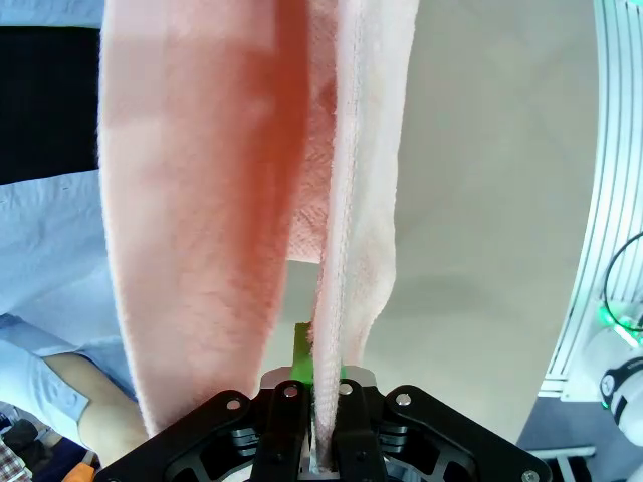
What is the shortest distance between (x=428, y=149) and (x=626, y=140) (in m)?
0.42

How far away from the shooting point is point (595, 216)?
1.713ft

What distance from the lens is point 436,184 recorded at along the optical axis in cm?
44.0

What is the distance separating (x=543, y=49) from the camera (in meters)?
0.36

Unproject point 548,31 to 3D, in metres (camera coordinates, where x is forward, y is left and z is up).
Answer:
(0.346, -0.295, 0.279)

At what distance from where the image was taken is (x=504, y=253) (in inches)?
17.43

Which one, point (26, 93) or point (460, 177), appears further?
point (460, 177)

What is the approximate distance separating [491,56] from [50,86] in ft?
1.71

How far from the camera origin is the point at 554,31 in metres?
0.34

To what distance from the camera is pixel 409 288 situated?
1.599ft

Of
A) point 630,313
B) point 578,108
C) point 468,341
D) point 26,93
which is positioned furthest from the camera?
point 630,313

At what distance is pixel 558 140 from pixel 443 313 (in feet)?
0.94

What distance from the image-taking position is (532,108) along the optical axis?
0.38 m

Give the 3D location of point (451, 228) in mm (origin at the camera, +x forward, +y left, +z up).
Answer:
(452, -170, 24)

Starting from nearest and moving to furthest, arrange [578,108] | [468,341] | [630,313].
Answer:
[578,108]
[468,341]
[630,313]

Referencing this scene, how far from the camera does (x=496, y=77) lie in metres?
0.38

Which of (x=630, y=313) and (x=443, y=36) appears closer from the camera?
(x=443, y=36)

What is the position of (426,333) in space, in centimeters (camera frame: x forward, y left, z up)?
(50.0, -15.3, -12.5)

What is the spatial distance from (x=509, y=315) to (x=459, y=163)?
0.745 feet

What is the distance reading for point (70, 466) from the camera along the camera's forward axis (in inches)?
74.45

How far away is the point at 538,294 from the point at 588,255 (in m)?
0.22

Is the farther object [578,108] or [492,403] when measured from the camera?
[492,403]

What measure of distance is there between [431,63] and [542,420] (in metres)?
1.97
